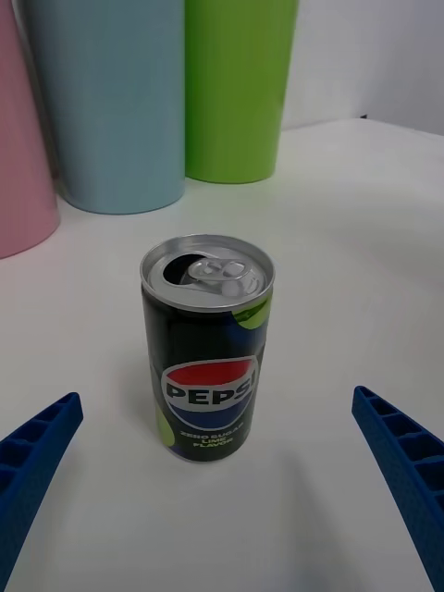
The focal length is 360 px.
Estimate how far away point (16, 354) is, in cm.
24.1
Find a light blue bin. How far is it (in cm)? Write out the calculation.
Position in the image: (113, 93)
Opposite edges: (46, 106), (183, 106)
Apparent size = 183 - 46 = 137 px
Actual size: about 13.6 cm
Distance = focal length * actual size / apparent size = 360 * 13.6 / 137 = 35.7 cm
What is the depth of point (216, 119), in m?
0.442
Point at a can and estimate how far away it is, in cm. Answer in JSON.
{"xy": [207, 315], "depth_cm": 12.6}
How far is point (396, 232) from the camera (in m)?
0.401
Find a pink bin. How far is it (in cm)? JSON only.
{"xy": [28, 206], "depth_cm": 32.8}
